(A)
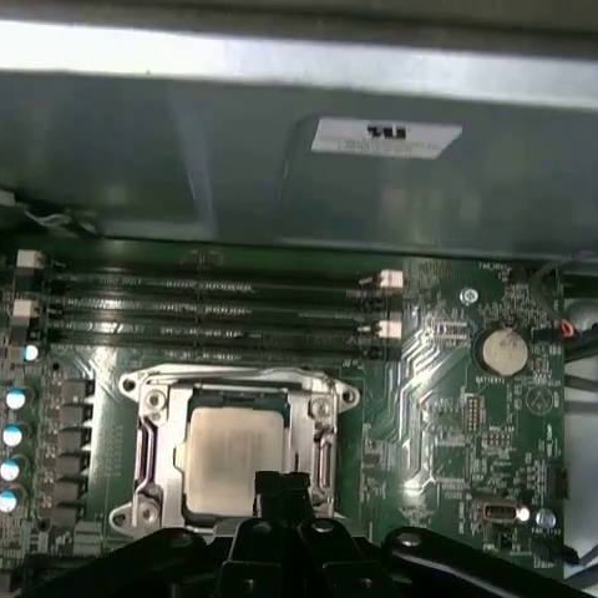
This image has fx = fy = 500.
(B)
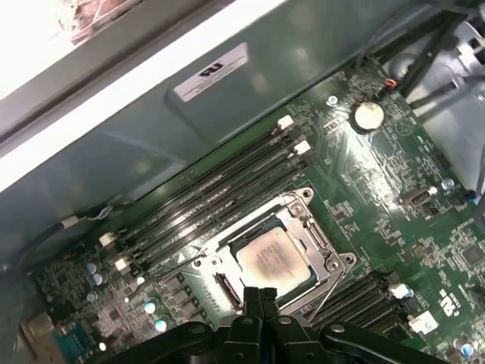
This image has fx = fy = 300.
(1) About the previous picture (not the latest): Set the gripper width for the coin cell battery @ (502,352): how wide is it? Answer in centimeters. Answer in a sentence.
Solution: It measures about 2.3 centimeters.
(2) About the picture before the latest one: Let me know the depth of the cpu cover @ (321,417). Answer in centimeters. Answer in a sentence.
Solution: The depth is 20.6 centimeters.
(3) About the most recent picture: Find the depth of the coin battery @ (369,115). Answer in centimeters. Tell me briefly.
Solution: Around 21.0 centimeters.
